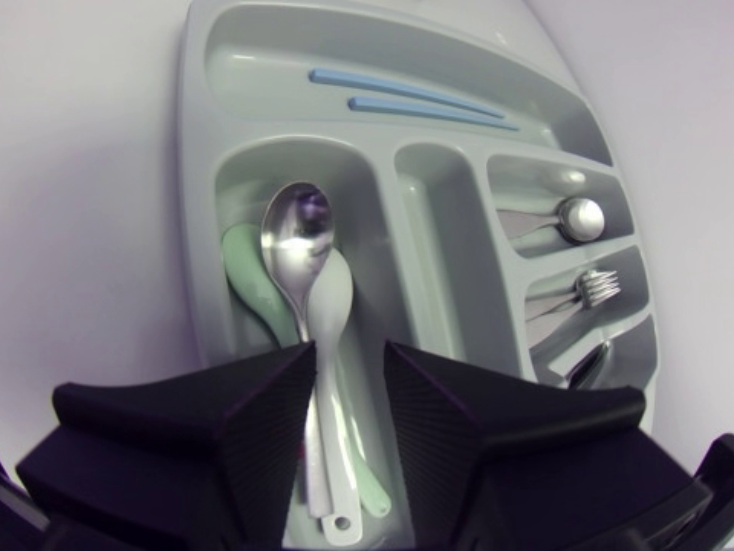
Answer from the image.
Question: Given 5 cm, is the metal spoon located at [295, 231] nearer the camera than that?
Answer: No.

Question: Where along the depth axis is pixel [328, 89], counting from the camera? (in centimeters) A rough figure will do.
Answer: The depth is 17 cm.

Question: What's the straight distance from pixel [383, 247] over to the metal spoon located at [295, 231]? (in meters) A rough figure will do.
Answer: Looks like 0.03 m.

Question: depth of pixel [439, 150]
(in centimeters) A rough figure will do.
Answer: Around 14 cm.

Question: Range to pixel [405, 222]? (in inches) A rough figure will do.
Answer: The depth is 5 in.

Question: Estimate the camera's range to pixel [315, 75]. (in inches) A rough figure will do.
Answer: Its depth is about 6 in.

